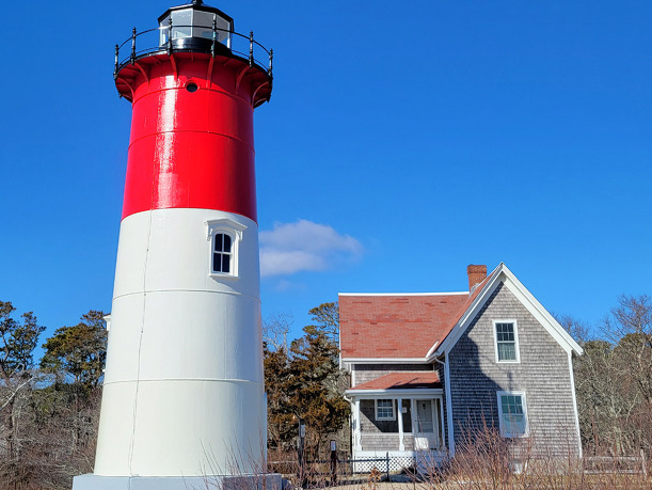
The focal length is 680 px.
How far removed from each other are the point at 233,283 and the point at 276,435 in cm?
1539

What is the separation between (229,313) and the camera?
15.9m

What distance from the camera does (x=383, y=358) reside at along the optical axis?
80.4ft

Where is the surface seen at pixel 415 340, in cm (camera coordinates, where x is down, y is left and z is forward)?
(353, -333, 2538)

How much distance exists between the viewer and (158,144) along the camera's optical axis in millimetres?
16525

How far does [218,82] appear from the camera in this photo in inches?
673

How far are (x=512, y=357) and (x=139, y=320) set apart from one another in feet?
40.9

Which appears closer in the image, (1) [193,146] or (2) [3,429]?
(1) [193,146]

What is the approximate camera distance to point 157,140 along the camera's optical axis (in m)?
16.6

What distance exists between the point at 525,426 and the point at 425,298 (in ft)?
25.3

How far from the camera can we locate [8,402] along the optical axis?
86.8ft

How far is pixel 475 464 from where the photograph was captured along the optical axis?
29.7 ft

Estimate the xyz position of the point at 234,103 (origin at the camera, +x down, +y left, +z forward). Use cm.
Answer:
(-365, 236, 1730)

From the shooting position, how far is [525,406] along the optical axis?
71.4 ft

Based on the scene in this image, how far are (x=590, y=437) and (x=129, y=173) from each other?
2478 cm

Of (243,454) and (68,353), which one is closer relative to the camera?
(243,454)

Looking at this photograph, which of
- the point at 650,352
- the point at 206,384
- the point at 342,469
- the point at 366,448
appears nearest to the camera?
the point at 206,384

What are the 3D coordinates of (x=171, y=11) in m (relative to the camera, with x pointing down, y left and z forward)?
(-6.28, 4.16, 18.01)

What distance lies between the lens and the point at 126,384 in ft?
49.8

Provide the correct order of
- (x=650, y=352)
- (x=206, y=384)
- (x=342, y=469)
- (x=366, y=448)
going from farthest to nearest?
(x=650, y=352)
(x=366, y=448)
(x=342, y=469)
(x=206, y=384)

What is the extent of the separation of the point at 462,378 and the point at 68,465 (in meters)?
15.2

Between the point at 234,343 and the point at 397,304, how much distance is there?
12.9 m
